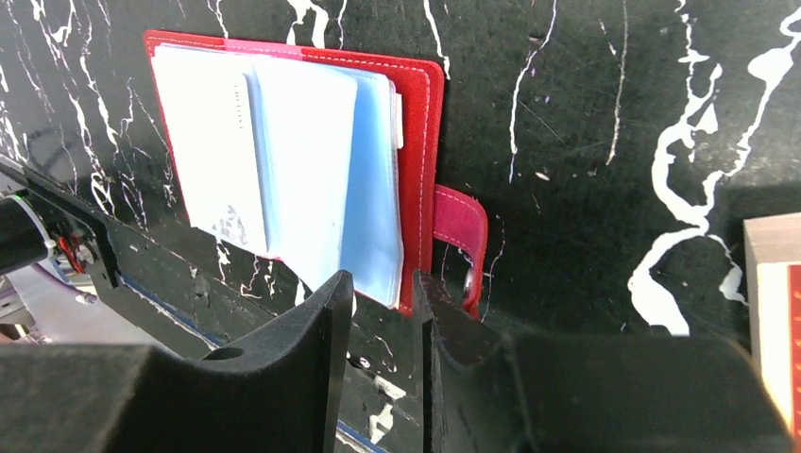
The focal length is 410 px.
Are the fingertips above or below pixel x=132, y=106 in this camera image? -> In the camera image, the fingertips are below pixel x=132, y=106.
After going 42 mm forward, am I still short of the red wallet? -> no
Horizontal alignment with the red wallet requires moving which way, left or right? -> Should be right.
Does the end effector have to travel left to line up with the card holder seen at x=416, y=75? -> no
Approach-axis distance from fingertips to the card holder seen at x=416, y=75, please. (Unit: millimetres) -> Approx. 43 mm.
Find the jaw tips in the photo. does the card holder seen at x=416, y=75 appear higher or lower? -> In the photo, the card holder seen at x=416, y=75 appears higher than the jaw tips.
